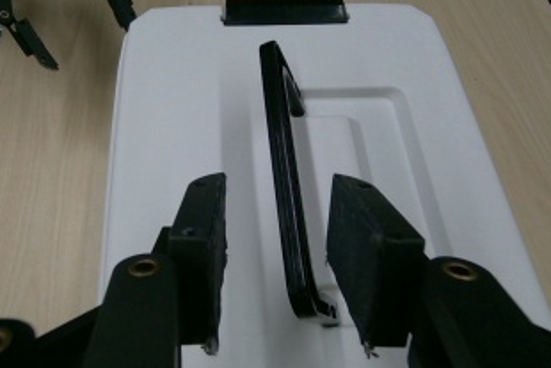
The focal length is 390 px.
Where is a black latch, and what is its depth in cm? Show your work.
Position in the image: (285, 11)
Endpoints: (224, 13), (345, 10)
Span in pixels = √((345 - 224)² + (13 - 10)²) = 121 px
True span ≈ 6.8 cm
Depth = focal length · true span / span in pixels = 390 · 6.8 / 121 = 21.9 cm
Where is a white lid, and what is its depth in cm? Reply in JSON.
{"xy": [192, 123], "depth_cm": 18.2}
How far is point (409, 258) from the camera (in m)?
0.073
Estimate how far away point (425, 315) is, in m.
0.069
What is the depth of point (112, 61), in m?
0.377
